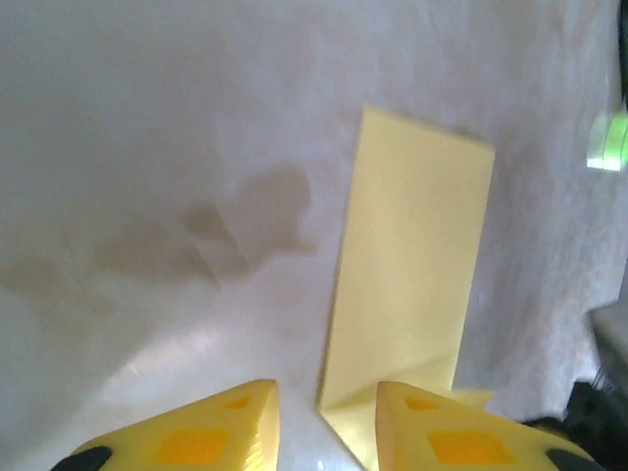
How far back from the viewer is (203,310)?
109 mm

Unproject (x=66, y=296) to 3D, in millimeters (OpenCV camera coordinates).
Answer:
(-48, 12, 86)

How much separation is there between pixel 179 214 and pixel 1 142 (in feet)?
0.116

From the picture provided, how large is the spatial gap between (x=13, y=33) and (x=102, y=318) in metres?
0.054

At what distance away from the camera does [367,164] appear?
14.3cm

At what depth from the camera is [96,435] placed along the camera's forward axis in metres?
0.096

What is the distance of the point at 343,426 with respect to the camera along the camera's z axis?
164mm

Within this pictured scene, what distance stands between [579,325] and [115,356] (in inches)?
17.98

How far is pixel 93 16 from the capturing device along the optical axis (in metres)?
0.080

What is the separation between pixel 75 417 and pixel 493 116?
0.194 meters

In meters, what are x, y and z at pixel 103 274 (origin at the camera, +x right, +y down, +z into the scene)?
(-0.043, 0.008, 0.090)

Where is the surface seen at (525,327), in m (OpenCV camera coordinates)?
(0.145, 0.063, 0.300)

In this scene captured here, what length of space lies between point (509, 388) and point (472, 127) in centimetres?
20.4

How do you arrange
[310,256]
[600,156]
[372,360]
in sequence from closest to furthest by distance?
1. [310,256]
2. [372,360]
3. [600,156]

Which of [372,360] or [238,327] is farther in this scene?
[372,360]

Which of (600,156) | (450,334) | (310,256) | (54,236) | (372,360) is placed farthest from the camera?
(600,156)

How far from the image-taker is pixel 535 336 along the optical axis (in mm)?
324

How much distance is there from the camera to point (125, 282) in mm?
94

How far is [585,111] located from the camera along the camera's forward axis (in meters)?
0.303

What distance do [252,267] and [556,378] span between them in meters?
0.391

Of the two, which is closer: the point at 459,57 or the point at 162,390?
the point at 162,390

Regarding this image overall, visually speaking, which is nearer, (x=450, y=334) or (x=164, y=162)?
(x=164, y=162)

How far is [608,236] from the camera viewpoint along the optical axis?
443mm
